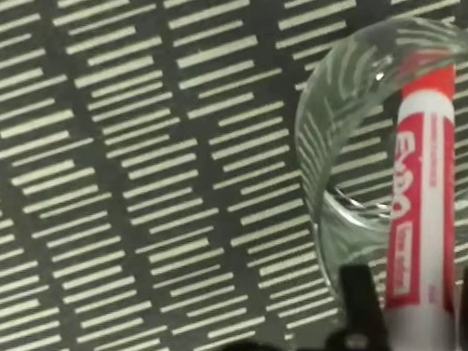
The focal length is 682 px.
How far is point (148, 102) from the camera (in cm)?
23.3
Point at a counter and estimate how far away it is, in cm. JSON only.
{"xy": [65, 180], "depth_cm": 24.0}
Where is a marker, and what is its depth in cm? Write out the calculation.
Pixel: (423, 207)
Edges: (389, 234), (454, 233)
Apparent size = √((454 − 389)² + (234 − 233)²) = 65 px
Physical size ≈ 1.7 cm
Depth = focal length × physical size / apparent size = 682 × 1.7 / 65 = 17.8 cm
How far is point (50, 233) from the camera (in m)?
0.25
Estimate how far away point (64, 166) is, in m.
0.24
